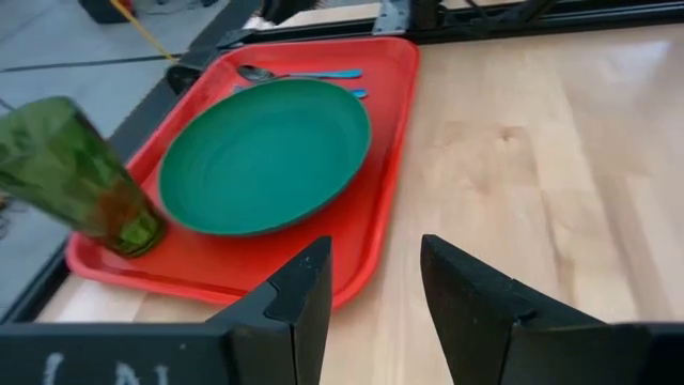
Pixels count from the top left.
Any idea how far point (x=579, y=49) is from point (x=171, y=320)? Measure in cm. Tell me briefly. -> The real-world distance between point (x=579, y=49) and point (x=171, y=320) is approximately 58.6 cm.
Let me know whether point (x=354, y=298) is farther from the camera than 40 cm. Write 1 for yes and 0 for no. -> 0
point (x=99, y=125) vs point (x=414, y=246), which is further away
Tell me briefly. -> As for point (x=99, y=125) and point (x=414, y=246), the farther away is point (x=99, y=125).
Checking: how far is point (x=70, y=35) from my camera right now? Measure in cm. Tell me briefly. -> In camera coordinates, point (x=70, y=35) has a depth of 395.3 cm.
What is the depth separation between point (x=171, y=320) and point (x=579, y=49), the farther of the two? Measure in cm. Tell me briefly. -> In this image, point (x=579, y=49) is behind point (x=171, y=320) by roughly 13.5 cm.
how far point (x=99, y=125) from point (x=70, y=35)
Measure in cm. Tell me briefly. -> A string stretched from point (x=99, y=125) to point (x=70, y=35) would measure 240.9 cm.
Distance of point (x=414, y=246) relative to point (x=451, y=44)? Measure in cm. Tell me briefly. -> The distance from point (x=451, y=44) to point (x=414, y=246) is 36.4 cm.
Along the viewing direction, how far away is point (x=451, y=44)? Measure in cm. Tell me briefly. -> The range from the camera to point (x=451, y=44) is 53.1 cm.
